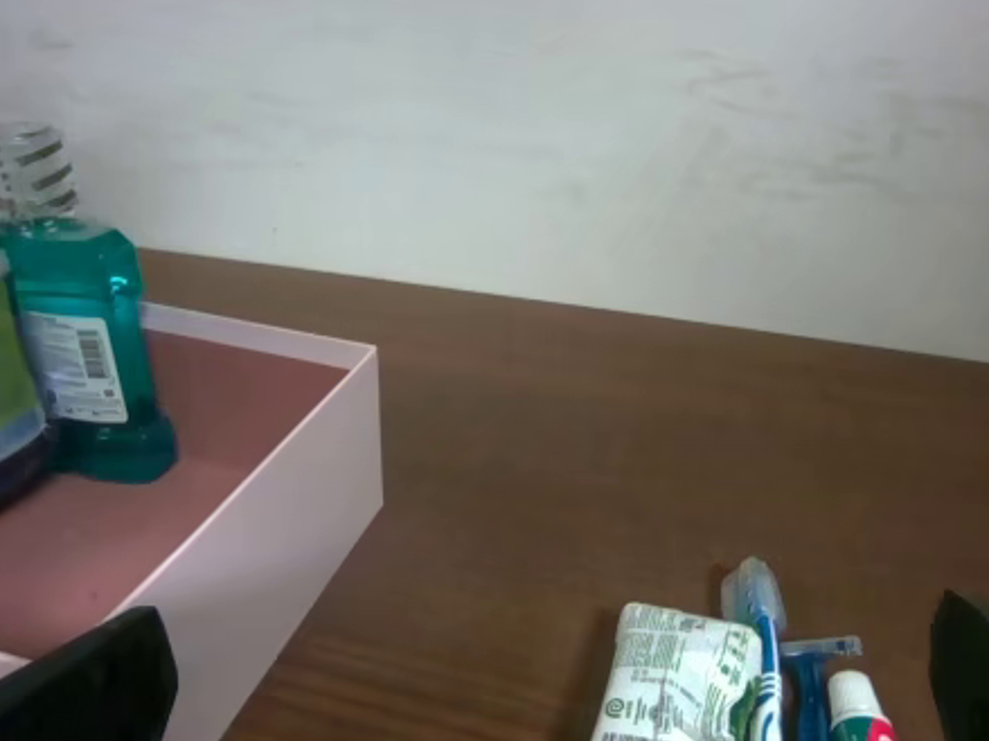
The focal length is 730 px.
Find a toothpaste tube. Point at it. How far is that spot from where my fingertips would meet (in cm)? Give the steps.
Where the fingertips would meet: pixel (521, 646), depth ≈ 9.5 cm
Toothpaste tube: pixel (861, 733), depth ≈ 25.6 cm
Forward = object depth - fingertip depth = 25.6 - 9.5 = 16.1 cm
Right of the fingertips ≈ 12.0 cm
Down from the fingertips ≈ 9.1 cm
Distance = √(forward² + right² + down²) = √(16.1² + 12.0² + 9.1²) = 22.0 cm
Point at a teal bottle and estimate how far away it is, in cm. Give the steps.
Position in the image: (70, 255)
Edge pixels: (8, 125), (143, 481)
Size in the image = √((143 - 8)² + (481 - 125)²) = 381 px
Physical size ≈ 17.5 cm
Depth = focal length × physical size / size in the image = 730 × 17.5 / 381 = 33.5 cm
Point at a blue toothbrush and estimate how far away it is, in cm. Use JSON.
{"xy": [751, 604], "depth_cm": 31.3}
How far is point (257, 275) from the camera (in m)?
0.642
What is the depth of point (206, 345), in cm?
35.1
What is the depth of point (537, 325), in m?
0.590
